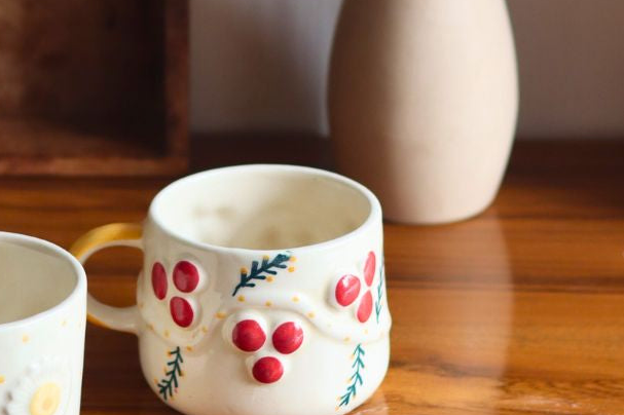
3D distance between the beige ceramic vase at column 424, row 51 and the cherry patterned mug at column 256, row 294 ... 21.9 centimeters
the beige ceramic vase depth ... 101.2 centimeters
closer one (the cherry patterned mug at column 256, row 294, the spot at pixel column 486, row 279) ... the cherry patterned mug at column 256, row 294
